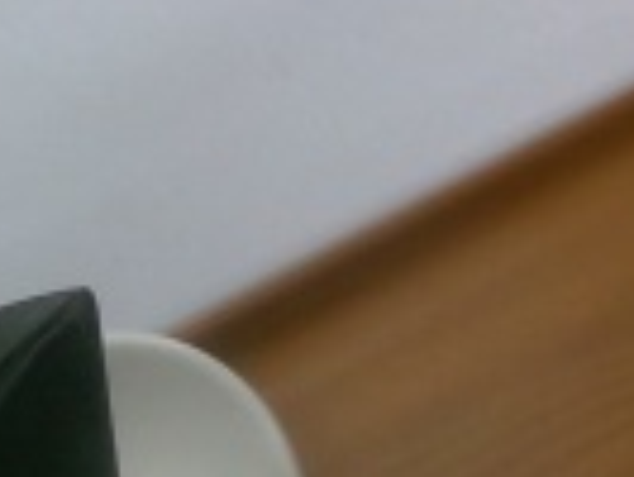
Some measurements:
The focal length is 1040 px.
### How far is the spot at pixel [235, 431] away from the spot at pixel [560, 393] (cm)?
roughly 5.1 centimetres

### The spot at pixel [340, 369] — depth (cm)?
roughly 15.7 centimetres

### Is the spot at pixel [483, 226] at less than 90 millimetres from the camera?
no

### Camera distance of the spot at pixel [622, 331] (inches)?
roughly 6.4 inches

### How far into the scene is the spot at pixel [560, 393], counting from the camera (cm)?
roughly 15.6 centimetres

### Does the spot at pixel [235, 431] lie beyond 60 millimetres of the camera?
yes

